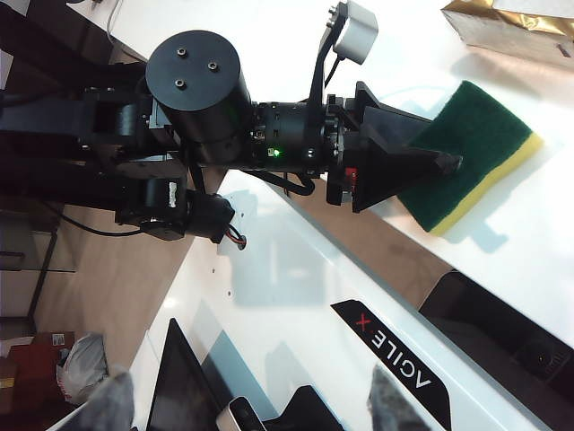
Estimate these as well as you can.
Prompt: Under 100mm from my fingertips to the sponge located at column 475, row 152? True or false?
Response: false

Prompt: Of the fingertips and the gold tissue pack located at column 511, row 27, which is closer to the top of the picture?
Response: the gold tissue pack located at column 511, row 27

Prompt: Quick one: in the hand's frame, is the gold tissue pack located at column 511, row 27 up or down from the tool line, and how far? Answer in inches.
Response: up: 1.8in

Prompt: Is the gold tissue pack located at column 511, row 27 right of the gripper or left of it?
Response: right

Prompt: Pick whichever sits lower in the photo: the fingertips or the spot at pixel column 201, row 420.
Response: the spot at pixel column 201, row 420

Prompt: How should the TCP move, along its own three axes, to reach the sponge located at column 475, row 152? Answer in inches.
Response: right: 5.5in; down: 1.5in; forward: 8.8in

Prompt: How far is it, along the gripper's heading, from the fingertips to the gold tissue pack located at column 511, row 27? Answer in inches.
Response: 9.4in

